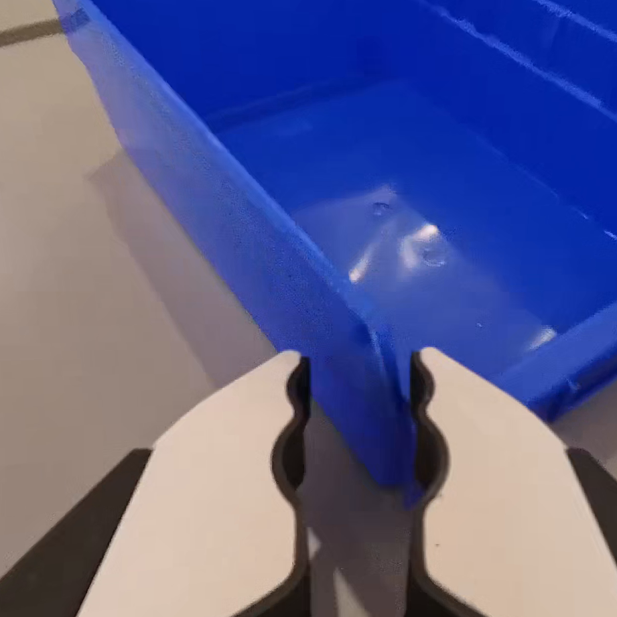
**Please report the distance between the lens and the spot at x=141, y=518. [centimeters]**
7.9

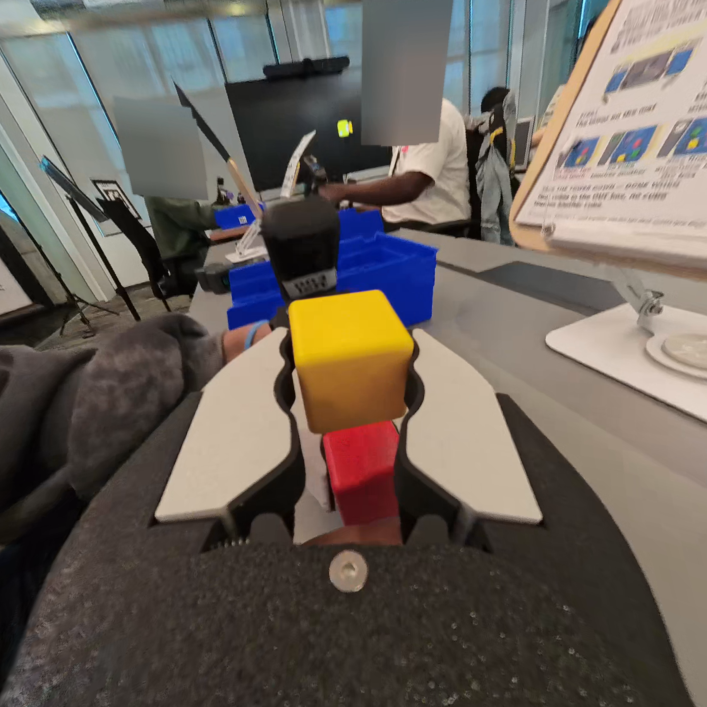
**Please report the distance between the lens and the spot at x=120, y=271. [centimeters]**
433.3

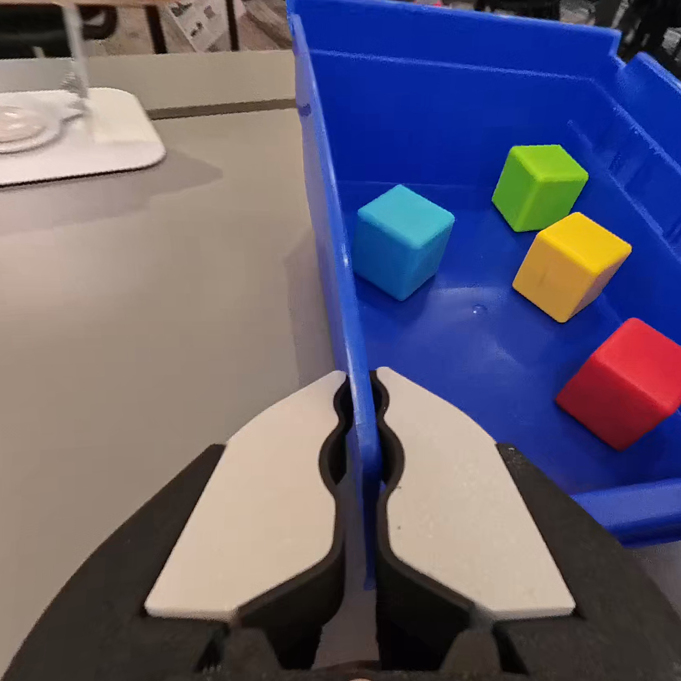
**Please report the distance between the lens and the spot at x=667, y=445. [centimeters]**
21.0

